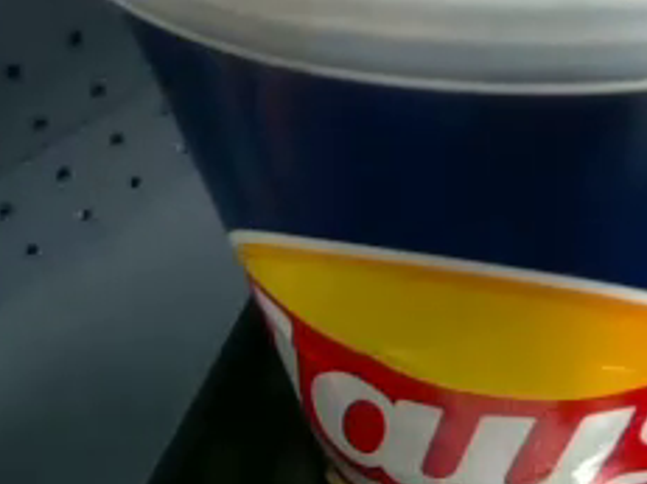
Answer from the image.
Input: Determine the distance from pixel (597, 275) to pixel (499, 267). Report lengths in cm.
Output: 0.6
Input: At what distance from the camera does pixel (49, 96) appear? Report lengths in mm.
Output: 369
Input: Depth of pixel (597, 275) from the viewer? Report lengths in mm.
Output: 56
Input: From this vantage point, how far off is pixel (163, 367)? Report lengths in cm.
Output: 35.5
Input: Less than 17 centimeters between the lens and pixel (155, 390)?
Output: No.
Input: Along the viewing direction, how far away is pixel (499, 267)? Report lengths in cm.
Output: 5.6
